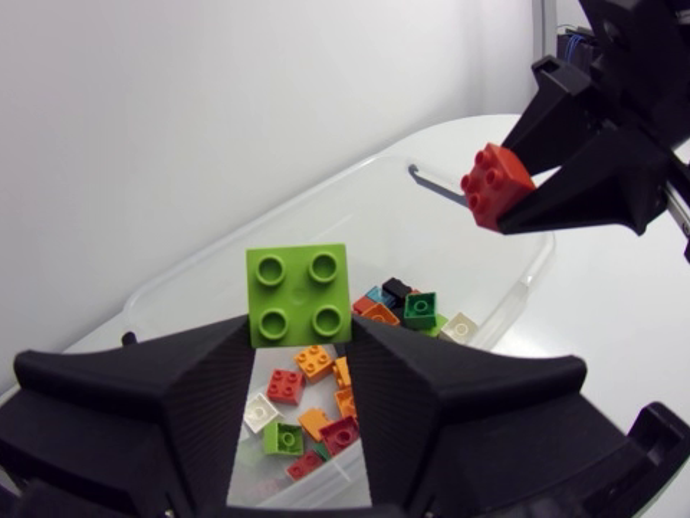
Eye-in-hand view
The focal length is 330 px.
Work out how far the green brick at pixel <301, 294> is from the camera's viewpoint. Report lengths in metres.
0.096 metres
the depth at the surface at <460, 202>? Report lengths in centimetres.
26.9 centimetres
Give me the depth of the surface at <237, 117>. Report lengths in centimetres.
43.8 centimetres
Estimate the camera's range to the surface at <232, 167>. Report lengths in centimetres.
47.5 centimetres
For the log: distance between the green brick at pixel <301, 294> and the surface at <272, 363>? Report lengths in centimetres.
26.9 centimetres
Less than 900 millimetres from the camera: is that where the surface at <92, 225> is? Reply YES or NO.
YES
